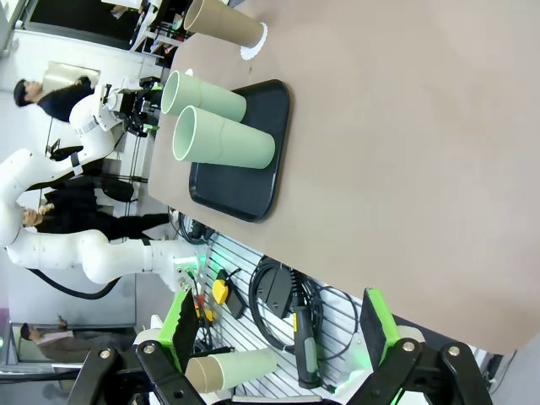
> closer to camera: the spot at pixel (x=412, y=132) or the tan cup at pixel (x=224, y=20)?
the spot at pixel (x=412, y=132)
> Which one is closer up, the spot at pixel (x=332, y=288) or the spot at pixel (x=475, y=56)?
the spot at pixel (x=475, y=56)
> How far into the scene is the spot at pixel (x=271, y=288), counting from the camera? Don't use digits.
seven hundred eight millimetres
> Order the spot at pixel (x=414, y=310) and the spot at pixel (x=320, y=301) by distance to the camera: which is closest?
the spot at pixel (x=414, y=310)
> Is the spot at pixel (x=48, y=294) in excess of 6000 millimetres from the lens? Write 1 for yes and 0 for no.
0
